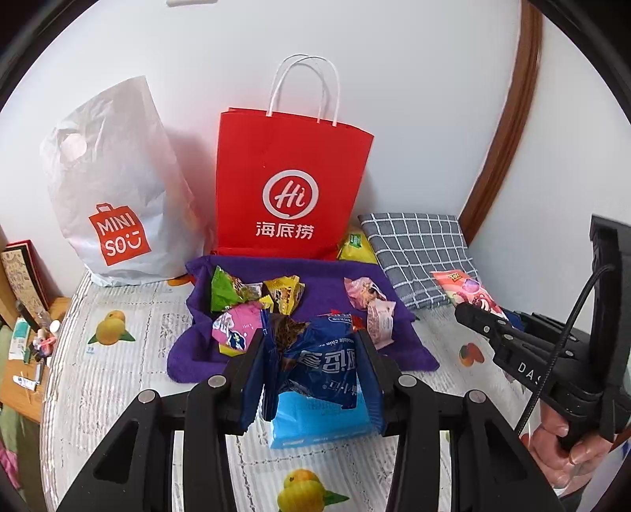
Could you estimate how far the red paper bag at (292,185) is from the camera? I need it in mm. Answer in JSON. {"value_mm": 339}
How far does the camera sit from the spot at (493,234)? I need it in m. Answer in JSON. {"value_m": 0.57}
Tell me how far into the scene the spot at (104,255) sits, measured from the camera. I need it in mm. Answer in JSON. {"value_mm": 271}
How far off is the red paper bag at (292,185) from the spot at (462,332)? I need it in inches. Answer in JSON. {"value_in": 17}
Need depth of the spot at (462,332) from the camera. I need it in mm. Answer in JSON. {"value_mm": 424}
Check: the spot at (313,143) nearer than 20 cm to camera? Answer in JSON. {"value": false}
